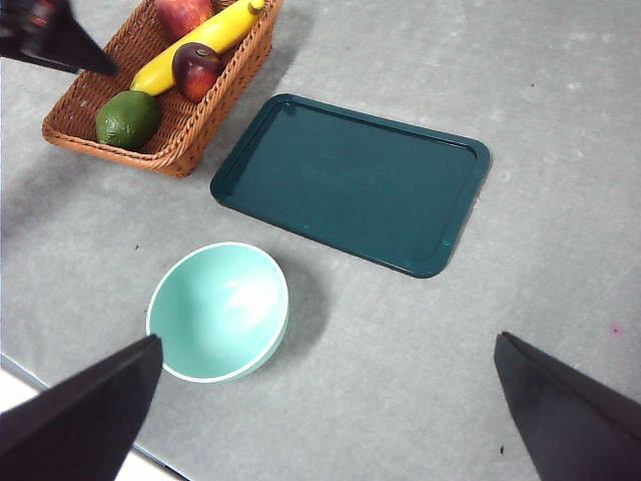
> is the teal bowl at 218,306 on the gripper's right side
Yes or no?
No
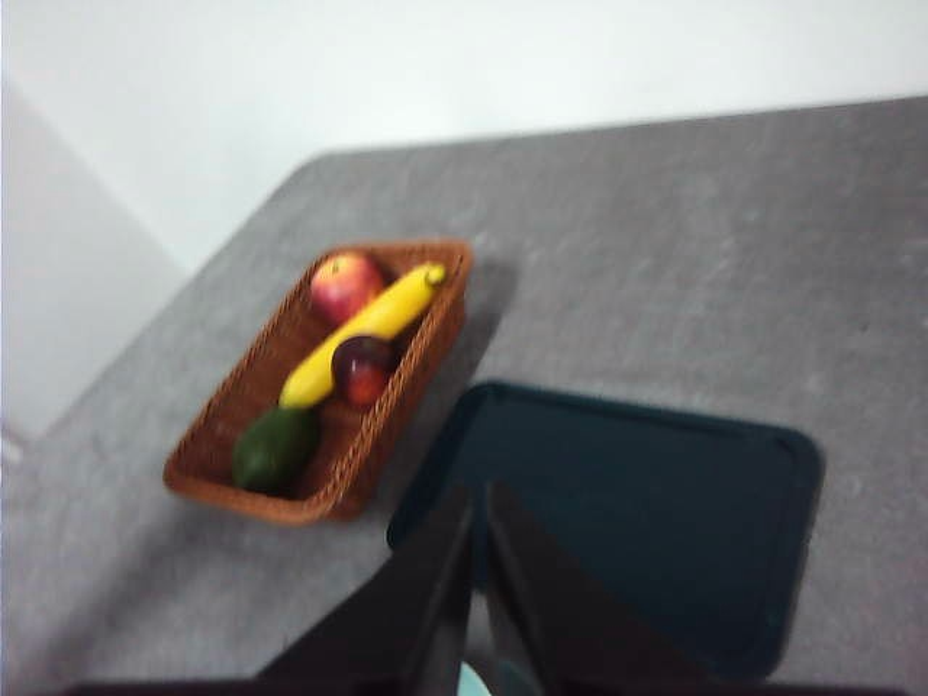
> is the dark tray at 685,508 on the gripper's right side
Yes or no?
Yes
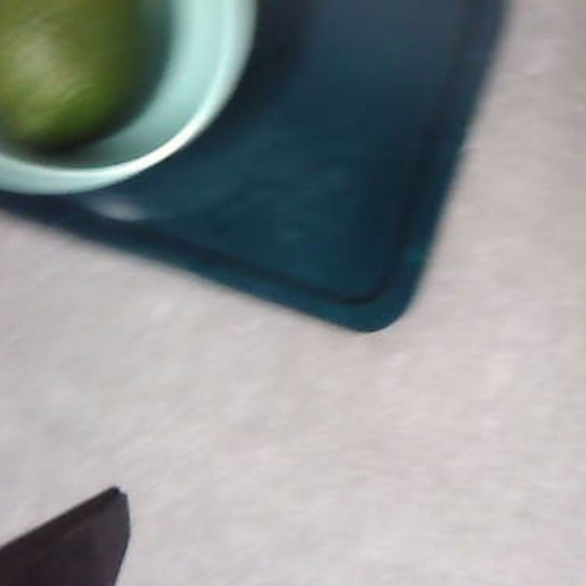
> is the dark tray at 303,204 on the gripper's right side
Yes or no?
No
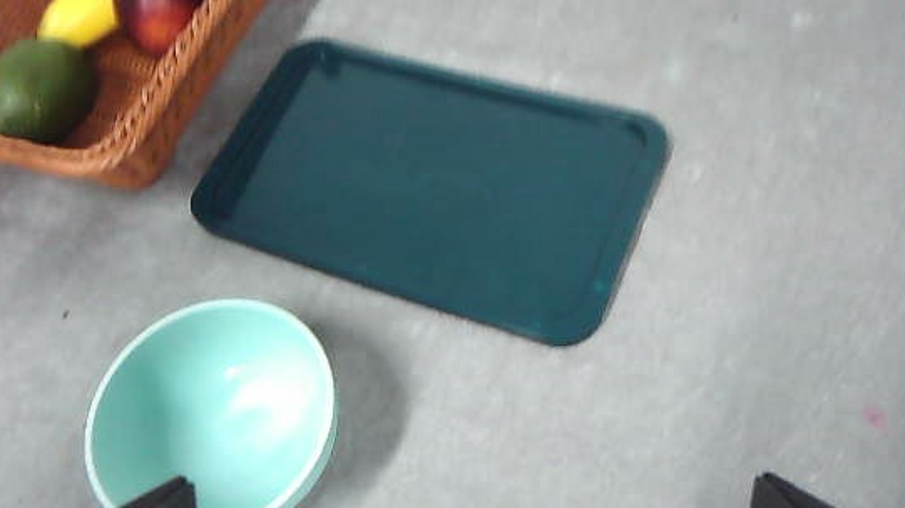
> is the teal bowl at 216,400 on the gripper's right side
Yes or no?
No
